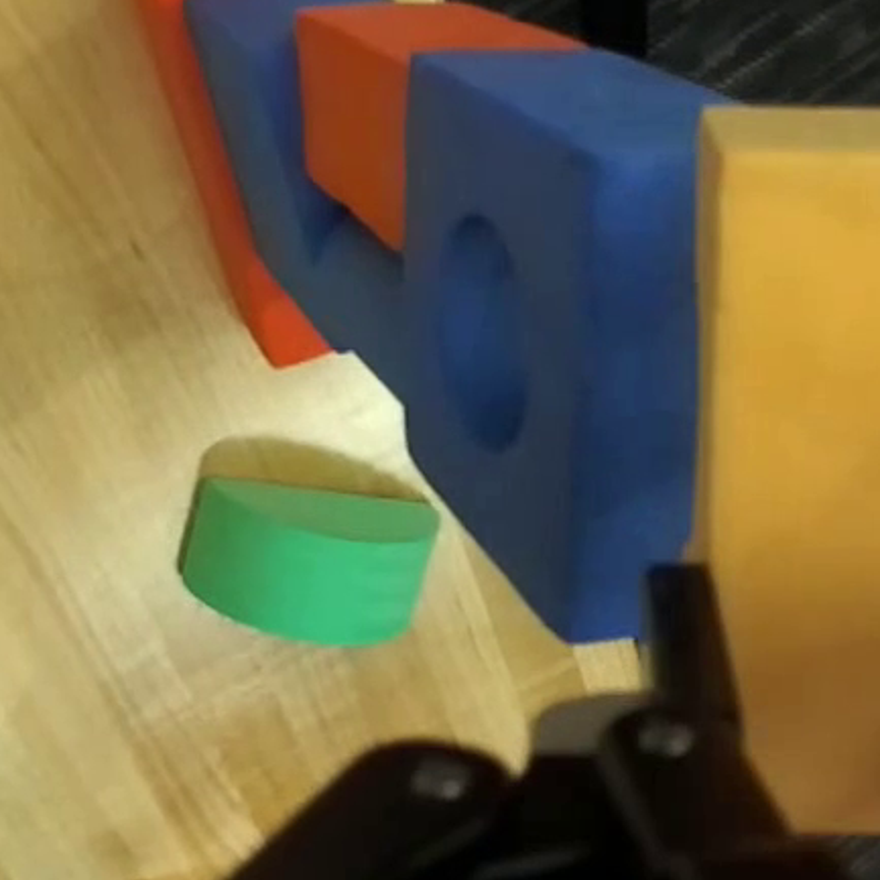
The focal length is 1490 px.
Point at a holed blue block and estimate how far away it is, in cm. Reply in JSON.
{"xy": [547, 399], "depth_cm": 21.7}
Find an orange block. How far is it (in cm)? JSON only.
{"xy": [356, 39], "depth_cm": 28.0}
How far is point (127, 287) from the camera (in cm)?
44.5
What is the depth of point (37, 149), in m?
0.418
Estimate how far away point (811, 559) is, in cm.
16.3
